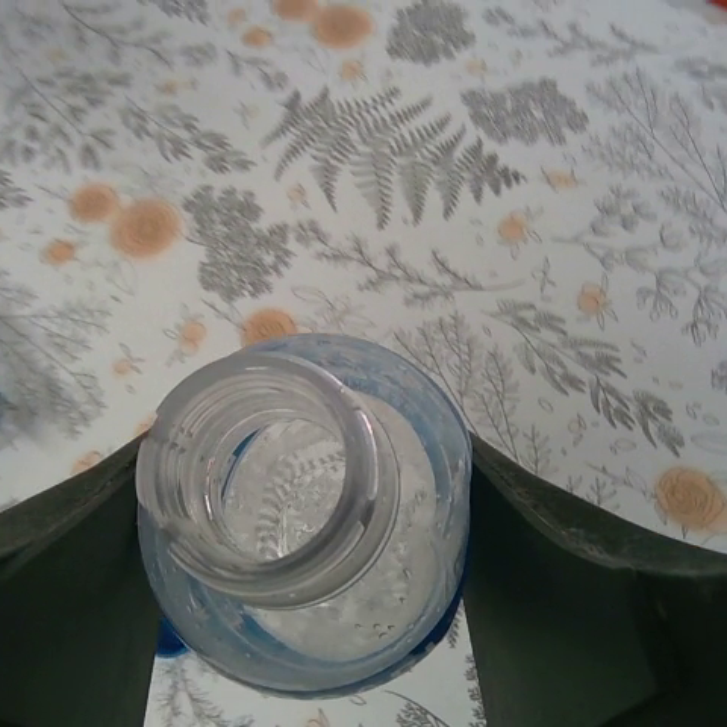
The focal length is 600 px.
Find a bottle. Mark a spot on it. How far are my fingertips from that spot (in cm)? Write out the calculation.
Where the fingertips would meet: pixel (314, 437), depth ≈ 14.9 cm
Bottle: pixel (303, 465), depth ≈ 11.2 cm
Ahead = object depth - fingertip depth = 11.2 - 14.9 = -3.7 cm
Right of the fingertips ≈ -0.2 cm
Down from the fingertips ≈ 0.1 cm
Total distance = √(ahead² + right² + down²) = √((-3.7)² + (-0.2)² + 0.1²) = 3.7 cm
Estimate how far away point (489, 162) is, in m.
0.348
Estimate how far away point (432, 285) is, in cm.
32.2
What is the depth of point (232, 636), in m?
0.106
